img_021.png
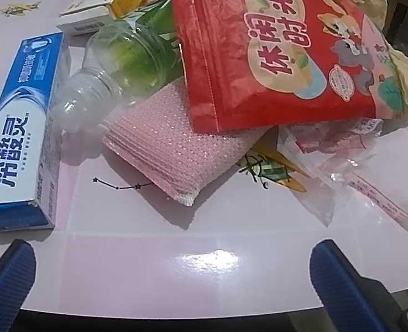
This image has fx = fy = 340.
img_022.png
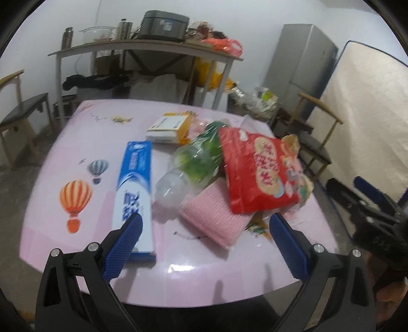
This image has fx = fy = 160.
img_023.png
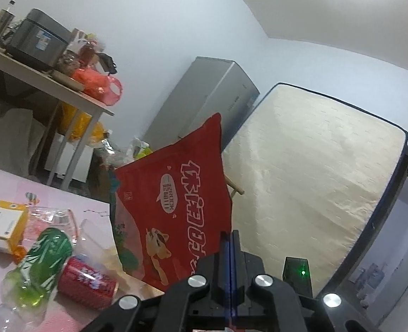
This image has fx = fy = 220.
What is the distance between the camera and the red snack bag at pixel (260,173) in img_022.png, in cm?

Approximately 22.3 centimetres.

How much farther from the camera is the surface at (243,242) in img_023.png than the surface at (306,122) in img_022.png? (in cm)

32.0 centimetres.

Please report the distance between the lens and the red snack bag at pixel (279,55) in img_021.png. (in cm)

Approximately 23.3 centimetres.

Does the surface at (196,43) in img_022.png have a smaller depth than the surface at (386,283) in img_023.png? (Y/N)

Y.

